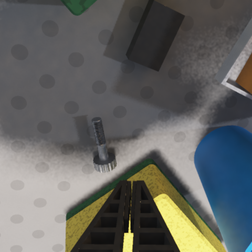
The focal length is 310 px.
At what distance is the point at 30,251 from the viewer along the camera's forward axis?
23.3 cm

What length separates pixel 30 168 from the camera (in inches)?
7.89

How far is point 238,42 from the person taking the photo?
180 mm

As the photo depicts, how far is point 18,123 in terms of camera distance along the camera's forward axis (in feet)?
0.61

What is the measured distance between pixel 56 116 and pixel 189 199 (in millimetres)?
120

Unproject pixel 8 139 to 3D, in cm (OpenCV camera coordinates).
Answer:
(-7.0, 0.8, 18.9)

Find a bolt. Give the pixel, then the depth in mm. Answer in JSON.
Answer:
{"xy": [103, 157], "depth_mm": 193}

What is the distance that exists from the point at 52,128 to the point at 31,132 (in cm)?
1.2

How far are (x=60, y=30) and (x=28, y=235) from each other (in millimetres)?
146

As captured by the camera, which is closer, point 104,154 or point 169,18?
point 169,18

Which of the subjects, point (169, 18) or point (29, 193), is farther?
point (29, 193)

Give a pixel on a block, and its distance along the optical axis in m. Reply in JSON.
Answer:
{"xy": [154, 35], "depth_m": 0.162}

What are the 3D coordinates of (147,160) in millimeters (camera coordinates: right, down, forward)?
(15, 23, 208)

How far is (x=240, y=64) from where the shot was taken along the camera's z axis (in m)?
0.18

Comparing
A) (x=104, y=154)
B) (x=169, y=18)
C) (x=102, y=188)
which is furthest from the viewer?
(x=102, y=188)

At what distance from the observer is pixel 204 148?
0.20m

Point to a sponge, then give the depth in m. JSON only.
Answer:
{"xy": [168, 203], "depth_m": 0.179}

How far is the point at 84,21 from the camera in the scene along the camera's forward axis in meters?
0.16

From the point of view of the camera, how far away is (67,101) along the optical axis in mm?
183

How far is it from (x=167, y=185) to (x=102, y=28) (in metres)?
0.10
